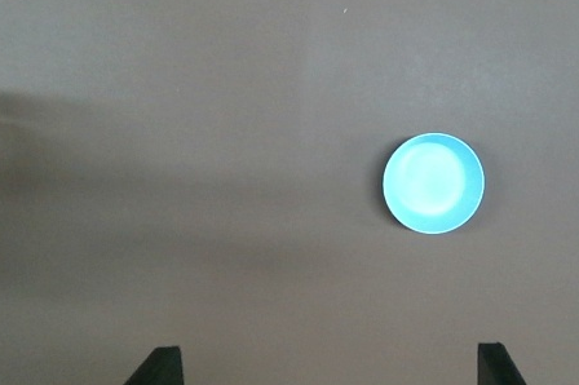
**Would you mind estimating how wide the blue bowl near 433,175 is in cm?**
It's about 12.2 cm across.

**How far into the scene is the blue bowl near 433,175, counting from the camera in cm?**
62.8 cm.

